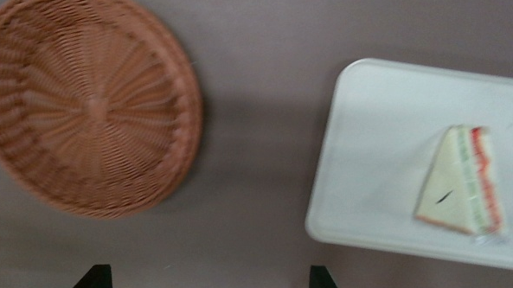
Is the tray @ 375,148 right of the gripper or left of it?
Right
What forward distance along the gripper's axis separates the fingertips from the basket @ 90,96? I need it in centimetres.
30.9 cm
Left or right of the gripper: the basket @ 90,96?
Left
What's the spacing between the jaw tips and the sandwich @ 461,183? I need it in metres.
0.382 m
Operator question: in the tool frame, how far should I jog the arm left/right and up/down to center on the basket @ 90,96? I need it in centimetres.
18.6 cm to the left, 9.1 cm up
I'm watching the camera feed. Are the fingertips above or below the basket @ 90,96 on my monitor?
Below
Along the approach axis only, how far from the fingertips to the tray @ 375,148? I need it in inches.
12.1 in
